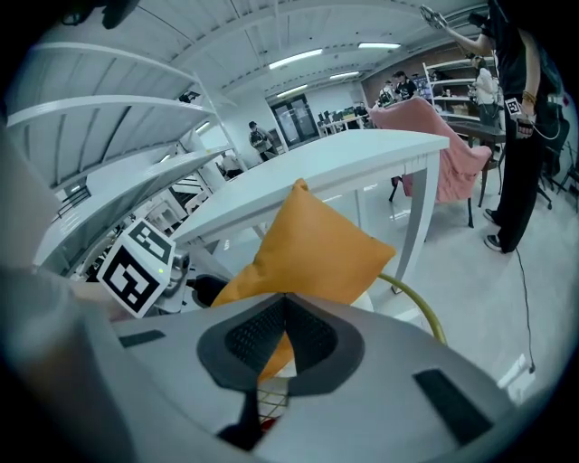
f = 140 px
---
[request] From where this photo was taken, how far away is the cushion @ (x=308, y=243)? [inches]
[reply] 5.7 inches
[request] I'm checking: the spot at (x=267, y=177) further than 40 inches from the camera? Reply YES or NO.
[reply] NO
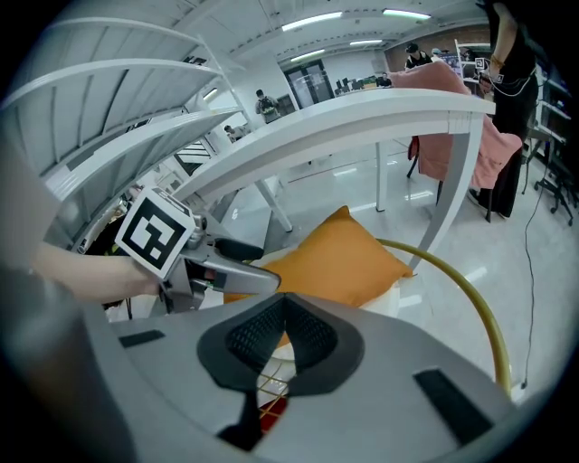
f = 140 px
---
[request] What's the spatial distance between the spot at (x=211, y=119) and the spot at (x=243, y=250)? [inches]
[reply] 41.0 inches
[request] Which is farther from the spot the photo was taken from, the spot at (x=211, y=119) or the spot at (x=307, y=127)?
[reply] the spot at (x=211, y=119)
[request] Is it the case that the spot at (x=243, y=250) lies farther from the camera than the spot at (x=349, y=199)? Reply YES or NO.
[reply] NO
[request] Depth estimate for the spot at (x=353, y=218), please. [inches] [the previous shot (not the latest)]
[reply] 47.2 inches
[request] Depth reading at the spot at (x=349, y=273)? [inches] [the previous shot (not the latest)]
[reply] 5.5 inches
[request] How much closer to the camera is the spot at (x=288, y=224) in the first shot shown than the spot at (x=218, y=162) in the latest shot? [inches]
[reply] 1.9 inches
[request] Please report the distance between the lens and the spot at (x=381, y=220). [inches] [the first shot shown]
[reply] 40.9 inches
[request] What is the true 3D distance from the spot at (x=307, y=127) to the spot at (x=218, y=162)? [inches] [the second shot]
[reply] 6.0 inches
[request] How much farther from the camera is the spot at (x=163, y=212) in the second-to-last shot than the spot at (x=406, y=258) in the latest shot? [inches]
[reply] 73.7 inches
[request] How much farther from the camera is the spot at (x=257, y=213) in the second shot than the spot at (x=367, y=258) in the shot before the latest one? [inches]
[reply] 45.0 inches
